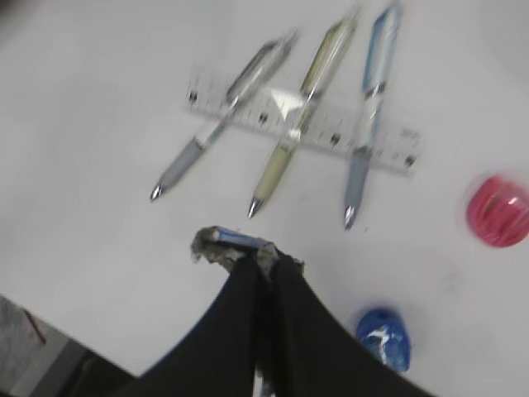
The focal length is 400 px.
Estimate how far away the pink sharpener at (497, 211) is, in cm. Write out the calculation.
Real span ≈ 4.5 cm
Opposite edges: (497, 175), (497, 246)
Span in the image = 246 - 175 = 71 px
Distance from the camera = focal length * real span / span in the image = 400 * 4.5 / 71 = 25.4 cm
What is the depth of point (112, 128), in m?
0.301
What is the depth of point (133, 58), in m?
0.289
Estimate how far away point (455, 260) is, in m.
0.284
